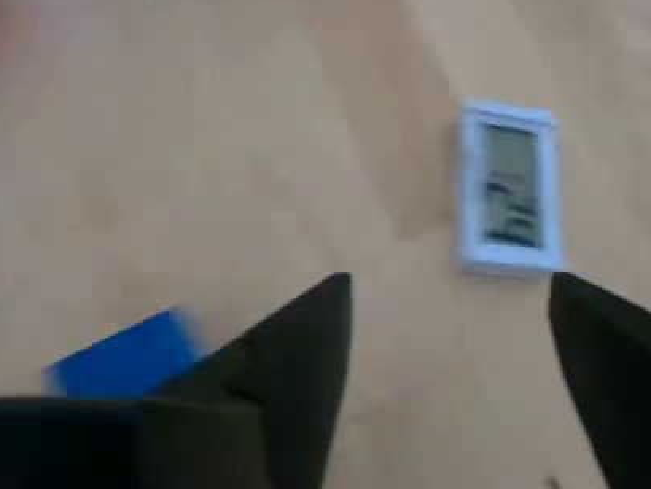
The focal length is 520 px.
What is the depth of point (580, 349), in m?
0.09
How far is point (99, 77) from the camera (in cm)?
18.1
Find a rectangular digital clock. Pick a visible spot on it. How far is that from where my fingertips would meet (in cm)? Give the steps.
Where the fingertips would meet: pixel (450, 291), depth ~ 10.9 cm
Rectangular digital clock: pixel (510, 201), depth ~ 18.2 cm
Forward = object depth - fingertip depth = 18.2 - 10.9 = 7.3 cm
Right of the fingertips ~ 2.8 cm
Down from the fingertips ~ -1.9 cm
Distance = sqrt(forward**2 + right**2 + down**2) = sqrt(7.3**2 + 2.8**2 + (-1.9)**2) = 8.0 cm
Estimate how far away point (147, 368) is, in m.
0.14
